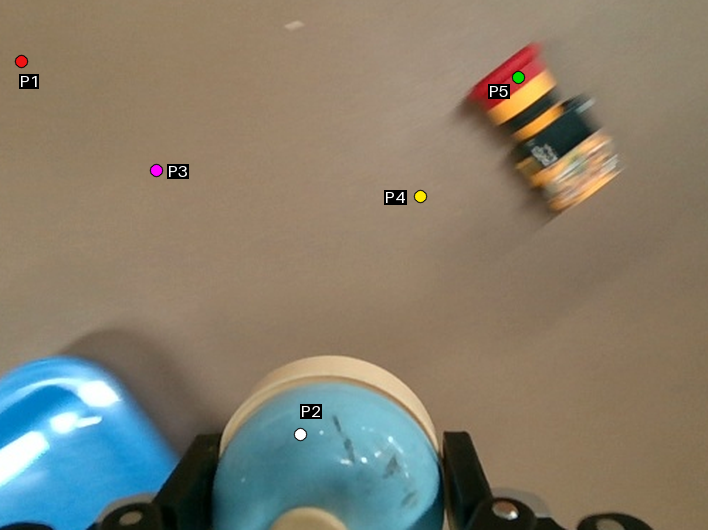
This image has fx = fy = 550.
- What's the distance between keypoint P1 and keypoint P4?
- 222 mm
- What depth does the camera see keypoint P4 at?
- 291 mm
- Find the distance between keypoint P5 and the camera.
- 258 mm
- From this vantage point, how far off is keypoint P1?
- 290 mm
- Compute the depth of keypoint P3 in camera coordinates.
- 293 mm
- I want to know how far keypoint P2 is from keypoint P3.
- 209 mm
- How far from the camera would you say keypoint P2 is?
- 128 mm
